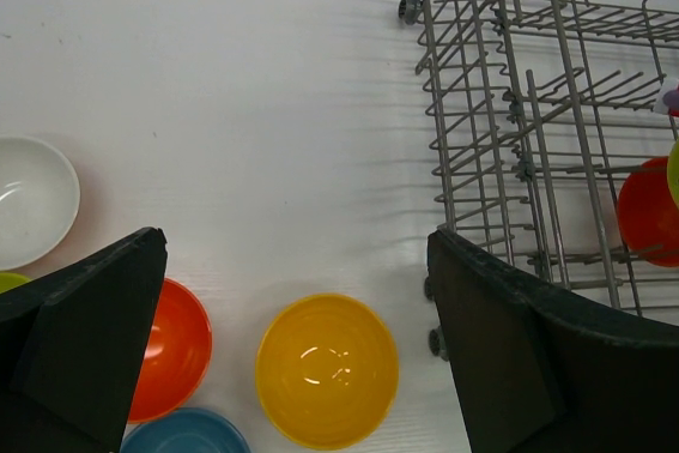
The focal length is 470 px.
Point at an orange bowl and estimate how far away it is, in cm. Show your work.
Pixel: (652, 222)
Edge pixels: (634, 172), (672, 267)
Span in the image = √((672 - 634)² + (267 - 172)²) = 102 px
True span ≈ 10.3 cm
Distance = focal length × true span / span in the image = 470 × 10.3 / 102 = 47.5 cm
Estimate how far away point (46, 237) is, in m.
0.421
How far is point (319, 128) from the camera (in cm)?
51.4
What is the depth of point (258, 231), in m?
0.468
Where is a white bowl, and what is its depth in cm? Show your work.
Pixel: (5, 195)
Edge pixels: (4, 137), (4, 269)
Span in the image = 269 - 137 = 132 px
True span ≈ 11.4 cm
Distance = focal length × true span / span in the image = 470 × 11.4 / 132 = 40.6 cm
